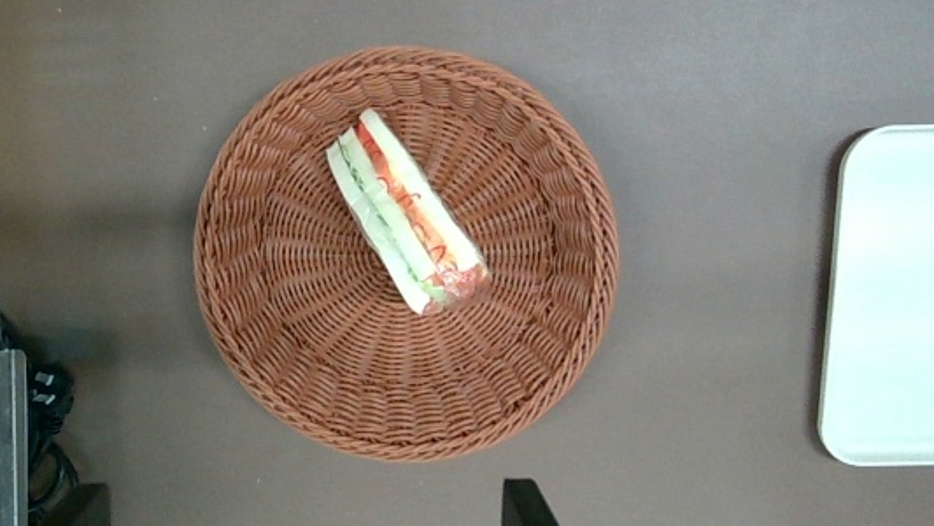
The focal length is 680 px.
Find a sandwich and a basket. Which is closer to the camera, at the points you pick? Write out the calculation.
Sandwich: pixel (403, 211), depth ≈ 41.9 cm
Basket: pixel (279, 318), depth ≈ 52.5 cm
Comparison: 41.9 < 52.5
Closer: sandwich
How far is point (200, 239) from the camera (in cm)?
47.3
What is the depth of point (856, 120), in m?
0.49
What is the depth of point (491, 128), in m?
0.49
